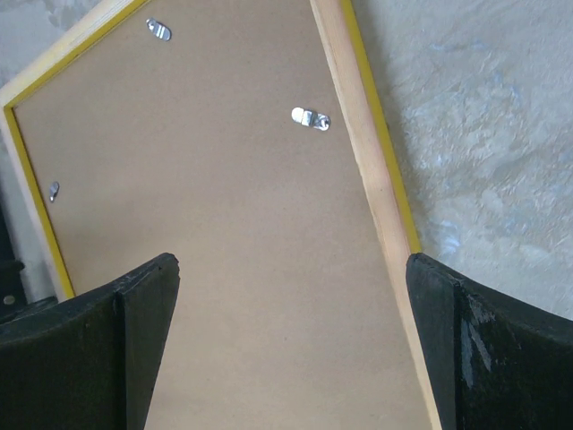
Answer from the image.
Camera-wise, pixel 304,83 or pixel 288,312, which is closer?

Pixel 304,83.

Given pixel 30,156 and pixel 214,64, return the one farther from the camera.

Pixel 30,156.

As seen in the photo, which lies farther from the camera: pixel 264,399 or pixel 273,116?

Pixel 264,399.

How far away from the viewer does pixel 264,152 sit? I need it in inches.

~9.7 in.

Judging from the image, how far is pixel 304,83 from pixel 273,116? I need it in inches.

~1.1 in.

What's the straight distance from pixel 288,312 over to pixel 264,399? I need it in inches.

~3.0 in.

